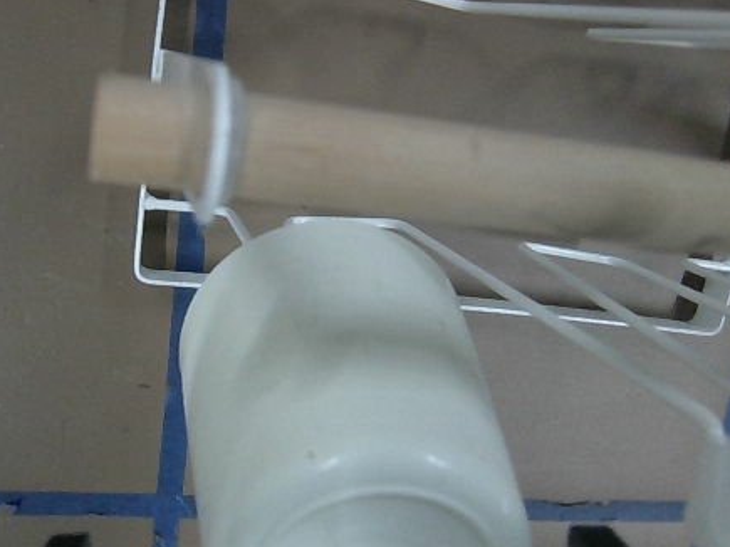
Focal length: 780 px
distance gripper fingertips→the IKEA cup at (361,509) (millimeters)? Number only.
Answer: 39
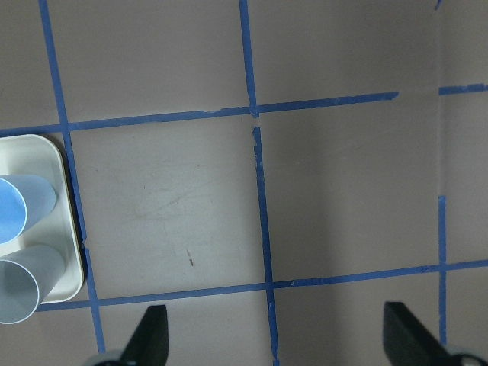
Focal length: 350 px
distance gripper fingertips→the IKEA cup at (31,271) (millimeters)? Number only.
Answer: 344
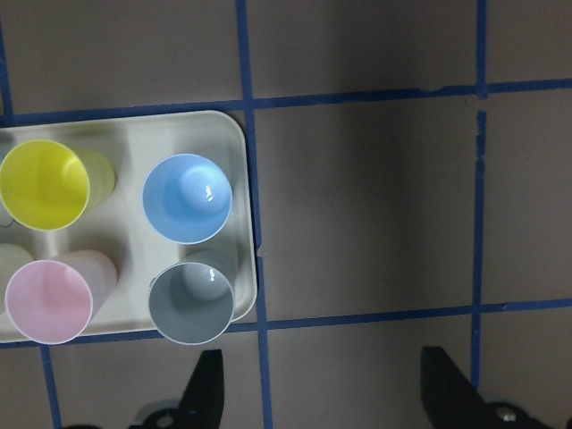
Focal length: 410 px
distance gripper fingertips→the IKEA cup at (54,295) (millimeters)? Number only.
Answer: 352
